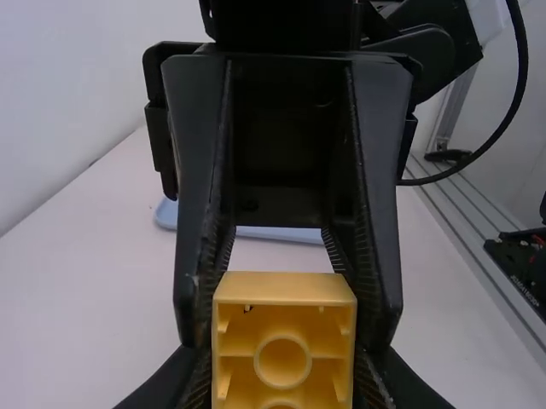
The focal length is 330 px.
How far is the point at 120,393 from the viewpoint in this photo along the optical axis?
288 mm

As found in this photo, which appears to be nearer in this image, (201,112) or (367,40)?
(201,112)

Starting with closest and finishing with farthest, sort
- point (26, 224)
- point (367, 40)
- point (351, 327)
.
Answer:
point (351, 327) → point (367, 40) → point (26, 224)

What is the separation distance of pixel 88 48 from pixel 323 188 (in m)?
0.675

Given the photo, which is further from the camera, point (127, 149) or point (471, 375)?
point (127, 149)

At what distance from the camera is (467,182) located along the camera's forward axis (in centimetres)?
70.9

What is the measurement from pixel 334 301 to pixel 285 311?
0.012 m

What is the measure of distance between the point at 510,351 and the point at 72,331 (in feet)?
1.576

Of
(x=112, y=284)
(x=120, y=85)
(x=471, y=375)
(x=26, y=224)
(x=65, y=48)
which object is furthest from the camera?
(x=120, y=85)

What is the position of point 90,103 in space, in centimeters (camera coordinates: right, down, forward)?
(-37.2, -20.5, 64.7)

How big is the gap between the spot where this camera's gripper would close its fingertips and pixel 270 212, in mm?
53

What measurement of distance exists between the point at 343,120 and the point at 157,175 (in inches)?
23.95

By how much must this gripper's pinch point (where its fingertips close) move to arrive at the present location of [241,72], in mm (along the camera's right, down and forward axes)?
(-12, -77, 9)

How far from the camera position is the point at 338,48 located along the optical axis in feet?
0.389

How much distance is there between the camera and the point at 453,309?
428mm

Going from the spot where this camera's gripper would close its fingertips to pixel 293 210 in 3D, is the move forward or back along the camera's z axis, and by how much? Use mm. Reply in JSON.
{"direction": "forward", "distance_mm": 42}

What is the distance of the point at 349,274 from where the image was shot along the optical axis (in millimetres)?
87

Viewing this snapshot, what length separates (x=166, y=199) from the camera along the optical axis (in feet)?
1.844

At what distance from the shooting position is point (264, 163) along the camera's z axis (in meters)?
0.122

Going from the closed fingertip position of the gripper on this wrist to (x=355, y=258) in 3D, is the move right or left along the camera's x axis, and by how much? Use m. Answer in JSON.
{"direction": "right", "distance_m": 0.018}

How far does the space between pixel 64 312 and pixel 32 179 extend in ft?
0.930

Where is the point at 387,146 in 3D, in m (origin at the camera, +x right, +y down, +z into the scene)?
(0.027, -0.015, 0.082)

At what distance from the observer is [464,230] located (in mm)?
552

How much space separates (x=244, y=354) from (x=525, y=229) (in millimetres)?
636

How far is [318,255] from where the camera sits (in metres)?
0.492

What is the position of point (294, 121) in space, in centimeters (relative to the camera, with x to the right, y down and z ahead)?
(0.5, -2.9, 11.3)

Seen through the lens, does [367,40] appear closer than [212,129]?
No
